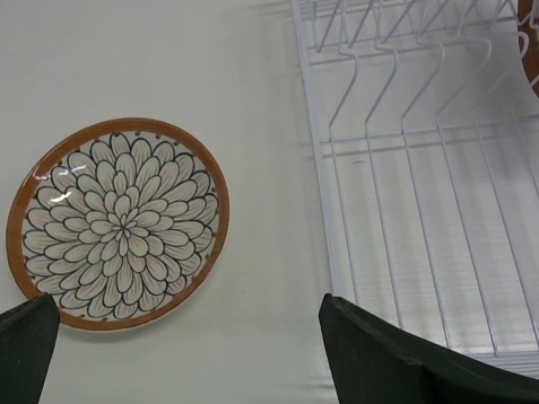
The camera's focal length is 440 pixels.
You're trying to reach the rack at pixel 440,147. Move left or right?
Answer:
Right.
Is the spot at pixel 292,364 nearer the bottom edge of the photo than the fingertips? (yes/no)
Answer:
Yes.
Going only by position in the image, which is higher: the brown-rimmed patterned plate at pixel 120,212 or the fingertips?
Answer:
The brown-rimmed patterned plate at pixel 120,212.
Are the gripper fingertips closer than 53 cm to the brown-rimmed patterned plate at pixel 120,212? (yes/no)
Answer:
Yes.
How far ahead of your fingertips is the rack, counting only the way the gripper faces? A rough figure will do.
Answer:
Approximately 24 cm.
